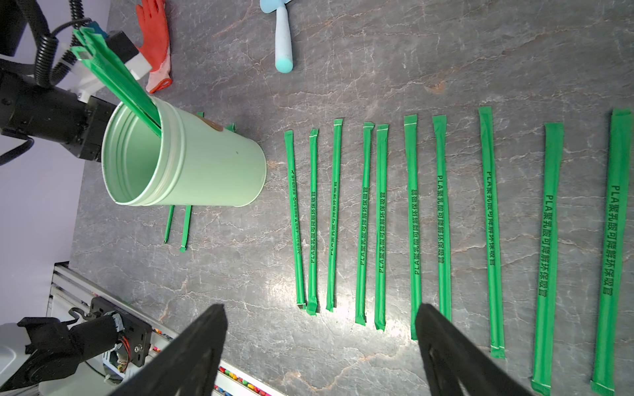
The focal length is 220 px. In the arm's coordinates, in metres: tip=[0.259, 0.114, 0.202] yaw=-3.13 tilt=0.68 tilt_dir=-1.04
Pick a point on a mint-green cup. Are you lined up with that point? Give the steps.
Mint-green cup: at (201, 165)
Where the gripper would land if it went straight down: (377, 255)
Gap right in the image ≈ -0.169 m
Gap up in the image ≈ 0.092 m
Image right, in the arm's axes = (cos(yaw), sin(yaw)) = (cos(-3.13), sin(-3.13)) = (-1.000, -0.012)
Image up, in the arm's axes = (-sin(yaw), cos(yaw)) = (0.012, -1.000)
Move = gap right * image right + gap up * image up = -0.169 * (-1.000, -0.012) + 0.092 * (0.012, -1.000) = (0.170, -0.090) m
Goal = tip + move = (0.259, 0.114) + (0.170, -0.090) = (0.429, 0.024) m
Length of the move = sqrt(0.170^2 + (-0.090)^2) = 0.192 m
Lined up (within 0.02 m)? 0.192 >= 0.02, so no
